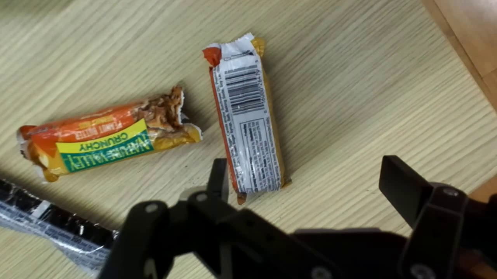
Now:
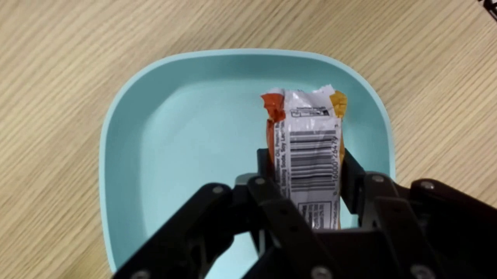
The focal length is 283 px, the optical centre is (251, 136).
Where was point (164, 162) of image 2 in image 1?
out of view
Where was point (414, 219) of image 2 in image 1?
on the gripper
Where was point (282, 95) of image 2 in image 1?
moved
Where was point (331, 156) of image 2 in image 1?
moved
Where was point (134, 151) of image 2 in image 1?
out of view
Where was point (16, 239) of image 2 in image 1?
out of view
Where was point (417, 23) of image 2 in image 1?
out of view
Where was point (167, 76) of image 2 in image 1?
out of view
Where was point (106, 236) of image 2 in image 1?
out of view
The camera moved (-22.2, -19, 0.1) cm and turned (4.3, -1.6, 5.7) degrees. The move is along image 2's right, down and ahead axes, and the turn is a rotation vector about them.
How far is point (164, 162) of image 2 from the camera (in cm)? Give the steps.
In image 1: out of view, so can't triangulate
Depth ~ 20.8 cm
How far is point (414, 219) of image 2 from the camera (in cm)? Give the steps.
In image 1: it moves with the camera, so can't triangulate
Depth ~ 8.9 cm
